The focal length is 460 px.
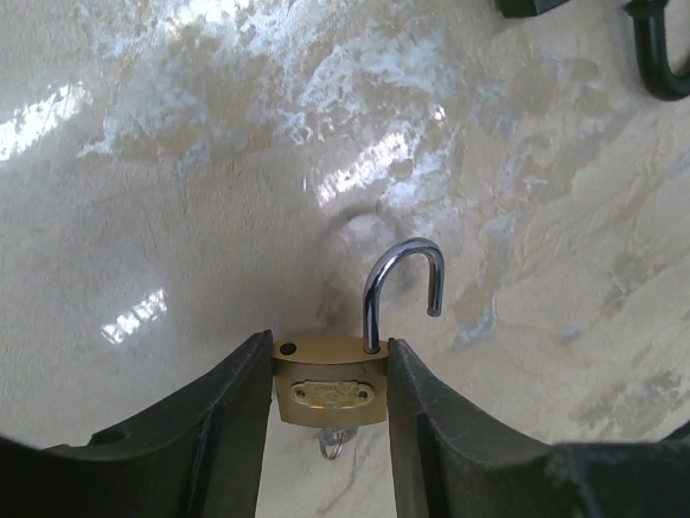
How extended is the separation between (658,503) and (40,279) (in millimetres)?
151

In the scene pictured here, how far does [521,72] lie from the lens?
0.487ft

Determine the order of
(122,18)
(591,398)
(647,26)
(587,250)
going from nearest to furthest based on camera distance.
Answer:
(122,18) → (647,26) → (587,250) → (591,398)

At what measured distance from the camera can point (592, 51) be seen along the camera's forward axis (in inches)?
5.98

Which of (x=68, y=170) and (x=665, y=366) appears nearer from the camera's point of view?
(x=68, y=170)

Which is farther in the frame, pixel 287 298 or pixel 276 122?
pixel 287 298

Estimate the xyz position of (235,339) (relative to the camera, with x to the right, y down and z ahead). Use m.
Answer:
(-0.037, 0.027, 0.157)

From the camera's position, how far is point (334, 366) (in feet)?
0.458

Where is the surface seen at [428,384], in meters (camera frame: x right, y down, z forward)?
(0.018, 0.027, 0.098)

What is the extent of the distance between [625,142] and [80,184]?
18.3 cm

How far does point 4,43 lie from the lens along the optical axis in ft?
0.371

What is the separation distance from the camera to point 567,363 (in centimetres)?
20.3

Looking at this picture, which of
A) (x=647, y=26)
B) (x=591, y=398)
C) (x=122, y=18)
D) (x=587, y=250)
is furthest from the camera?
(x=591, y=398)

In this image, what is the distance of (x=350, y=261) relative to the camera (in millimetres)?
158

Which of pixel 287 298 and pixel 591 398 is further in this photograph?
pixel 591 398

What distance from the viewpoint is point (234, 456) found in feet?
0.293

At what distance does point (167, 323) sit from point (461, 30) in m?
0.129

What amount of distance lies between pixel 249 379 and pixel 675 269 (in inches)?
7.62

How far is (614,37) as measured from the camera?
15.2cm

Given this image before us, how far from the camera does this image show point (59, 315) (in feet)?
0.458

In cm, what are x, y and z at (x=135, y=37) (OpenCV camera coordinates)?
(-5.3, -5.7, 11.9)

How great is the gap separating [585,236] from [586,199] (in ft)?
0.050

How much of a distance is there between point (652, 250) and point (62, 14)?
221 mm
